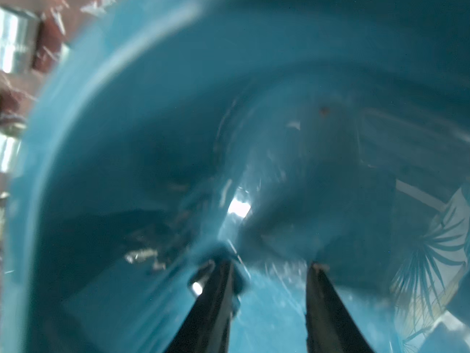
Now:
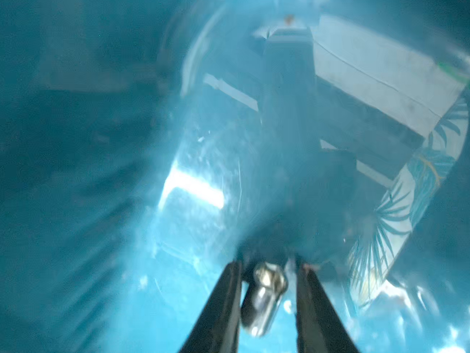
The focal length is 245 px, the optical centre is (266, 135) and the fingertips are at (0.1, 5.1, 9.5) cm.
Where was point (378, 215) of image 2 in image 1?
[425, 242]
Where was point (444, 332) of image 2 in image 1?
out of view
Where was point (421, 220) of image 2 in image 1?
out of view
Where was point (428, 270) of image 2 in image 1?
out of view
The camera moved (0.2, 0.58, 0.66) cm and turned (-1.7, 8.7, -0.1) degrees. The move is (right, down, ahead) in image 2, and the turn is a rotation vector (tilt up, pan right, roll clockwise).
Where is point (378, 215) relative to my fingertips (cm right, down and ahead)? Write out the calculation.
In image 1: (425, 242)
Lens distortion: small, but non-square pixels can throw off triangulation
Estimated depth ≈ 8.8 cm
Right of the camera ≈ 4.0 cm
Down from the camera ≈ 2.7 cm
Offset = (right, down, depth) − fingertips = (4.0, 2.7, 8.8) − (0.1, 5.1, 9.5) = (3.9, -2.4, -0.7) cm
Between the fingers? no
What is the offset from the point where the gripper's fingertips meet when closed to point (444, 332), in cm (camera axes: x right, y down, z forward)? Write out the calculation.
In image 1: out of view, so can't triangulate
Estimated depth ≈ 9.7 cm
Right of the camera ≈ 7.0 cm
Down from the camera ≈ 7.3 cm
Offset = (right, down, depth) − fingertips = (7.0, 7.3, 9.7) − (0.1, 5.1, 9.5) = (6.9, 2.2, 0.2) cm
Between the fingers? no
